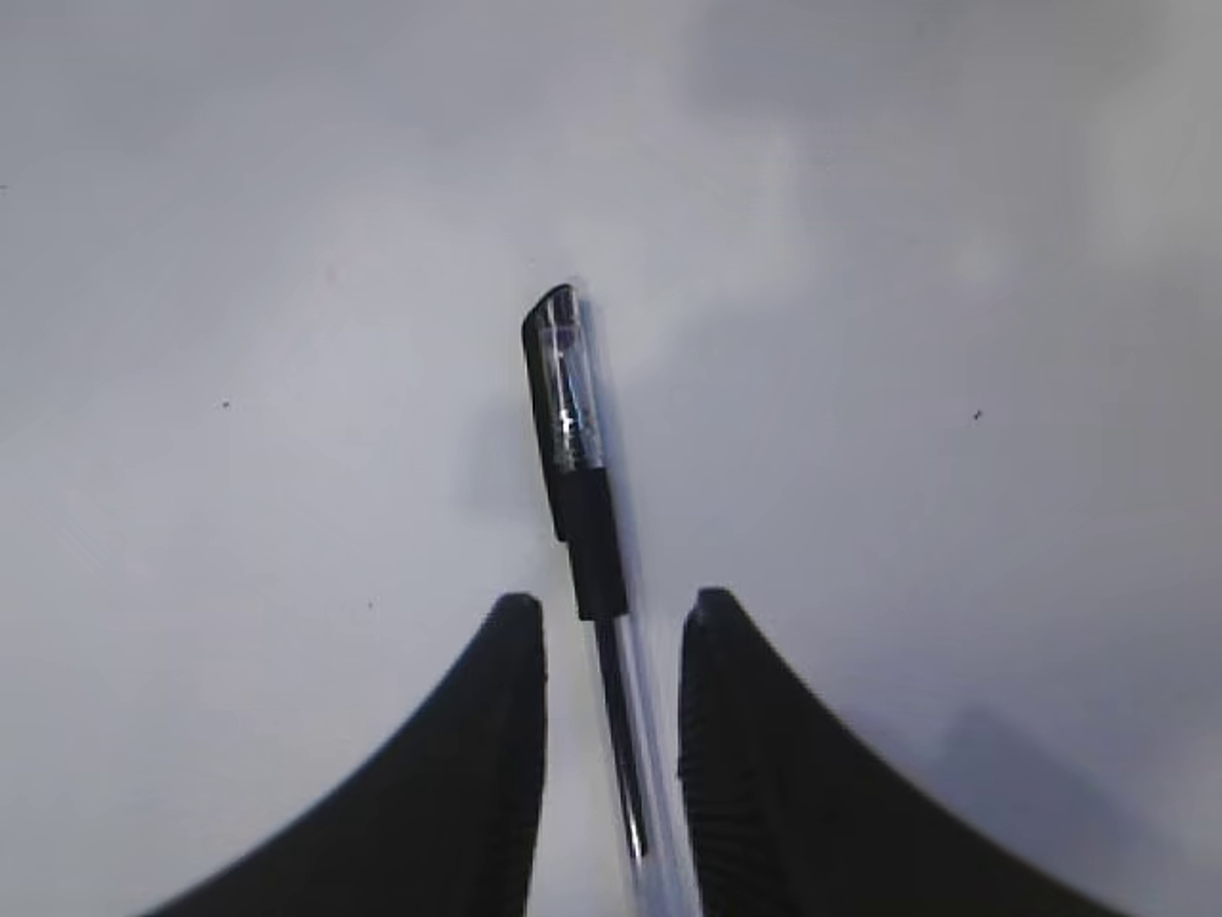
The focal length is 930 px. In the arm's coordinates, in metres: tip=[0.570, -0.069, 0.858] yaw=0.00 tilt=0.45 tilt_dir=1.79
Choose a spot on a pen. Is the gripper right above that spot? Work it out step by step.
Pen: pixel (583, 516)
Spot straight below the gripper: (637, 548)
Offset right in the image ~ -0.010 m
Offset up in the image ~ 0.007 m
Image right, in the arm's axes = (cos(yaw), sin(yaw)) = (cos(0.00), sin(0.00)) = (1.000, 0.000)
Image up, in the arm's axes = (-sin(yaw), cos(yaw)) = (0.000, 1.000)
Move = offset right * image right + offset up * image up = -0.010 * (1.000, 0.000) + 0.007 * (0.000, 1.000) = (-0.010, 0.007) m
Goal = tip + move = (0.570, -0.069) + (-0.010, 0.007) = (0.560, -0.062) m
Distance to move = sqrt((-0.010)**2 + 0.007**2) = 0.012 m
Lined up (within 0.02 m)? 0.012 < 0.02, so yes
